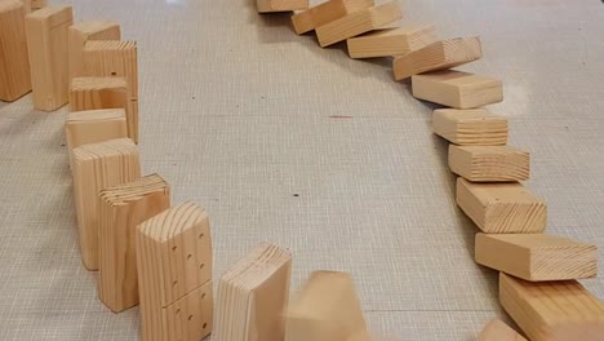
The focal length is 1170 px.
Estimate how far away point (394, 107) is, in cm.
178.4
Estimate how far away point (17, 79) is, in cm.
173.2
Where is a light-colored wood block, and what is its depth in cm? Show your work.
Position in the image: (123, 234)
Edges: (109, 306), (140, 178)
Apparent size = sqrt((140 - 109)**2 + (306 - 178)**2) = 132 px
Physical size ~ 14.6 cm
Distance = focal length * physical size / apparent size = 1170 * 14.6 / 132 = 129.4 cm
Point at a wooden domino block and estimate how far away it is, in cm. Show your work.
Position in the image: (96, 180)
Edges: (84, 265), (112, 140)
Apparent size = sqrt((112 - 84)**2 + (265 - 140)**2) = 128 px
Physical size ~ 14.7 cm
Distance = focal length * physical size / apparent size = 1170 * 14.7 / 128 = 134.4 cm
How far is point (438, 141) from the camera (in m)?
1.69
